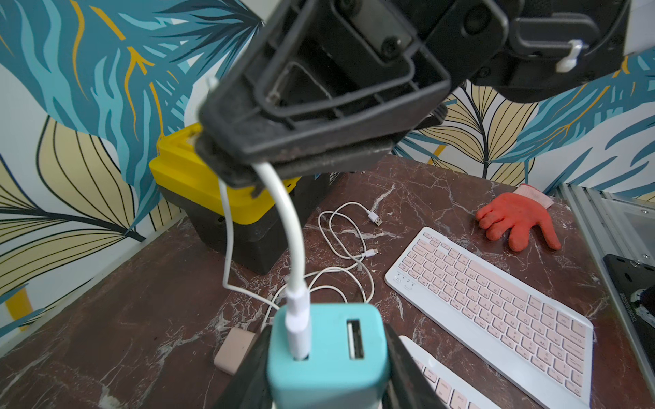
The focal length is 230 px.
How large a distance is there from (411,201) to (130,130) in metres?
0.53

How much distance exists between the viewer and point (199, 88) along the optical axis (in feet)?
1.50

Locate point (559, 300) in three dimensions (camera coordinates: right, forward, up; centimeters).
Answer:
(35.2, 34.5, -13.6)

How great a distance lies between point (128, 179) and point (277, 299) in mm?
314

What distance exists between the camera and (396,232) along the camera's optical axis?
0.43 meters

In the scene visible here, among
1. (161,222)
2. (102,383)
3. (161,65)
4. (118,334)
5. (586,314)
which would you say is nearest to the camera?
(102,383)

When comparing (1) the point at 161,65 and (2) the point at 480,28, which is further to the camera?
(1) the point at 161,65

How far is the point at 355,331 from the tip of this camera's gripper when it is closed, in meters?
0.02

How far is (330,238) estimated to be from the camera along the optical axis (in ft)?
1.37

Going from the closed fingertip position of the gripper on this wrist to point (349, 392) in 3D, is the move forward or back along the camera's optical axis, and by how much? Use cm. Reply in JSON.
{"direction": "back", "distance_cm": 2.5}

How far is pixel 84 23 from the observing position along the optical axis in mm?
294

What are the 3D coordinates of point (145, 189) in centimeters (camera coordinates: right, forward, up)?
(-32.5, 41.3, 2.4)

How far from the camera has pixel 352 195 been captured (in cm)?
50.6

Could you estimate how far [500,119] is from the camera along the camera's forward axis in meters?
0.54

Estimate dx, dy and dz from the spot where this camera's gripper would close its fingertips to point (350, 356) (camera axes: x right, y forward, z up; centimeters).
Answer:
(0.8, -2.2, 0.5)

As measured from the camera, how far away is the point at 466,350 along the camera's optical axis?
11.52 inches

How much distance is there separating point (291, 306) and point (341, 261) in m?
0.33

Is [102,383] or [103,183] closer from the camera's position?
[102,383]

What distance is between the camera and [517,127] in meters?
0.54

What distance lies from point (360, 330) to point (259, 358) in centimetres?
3.4

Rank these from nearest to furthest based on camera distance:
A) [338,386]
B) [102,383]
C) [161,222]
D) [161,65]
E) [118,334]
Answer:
[338,386], [102,383], [118,334], [161,65], [161,222]

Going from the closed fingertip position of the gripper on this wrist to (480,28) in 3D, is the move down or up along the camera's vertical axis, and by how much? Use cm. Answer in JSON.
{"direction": "up", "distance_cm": 10.6}

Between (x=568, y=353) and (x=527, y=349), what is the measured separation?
5.0 centimetres

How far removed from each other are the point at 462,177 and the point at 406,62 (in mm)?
577

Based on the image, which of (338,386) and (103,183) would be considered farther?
(103,183)

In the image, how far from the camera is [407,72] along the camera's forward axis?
0.08m

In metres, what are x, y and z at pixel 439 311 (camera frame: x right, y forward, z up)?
(0.159, 0.322, -0.142)
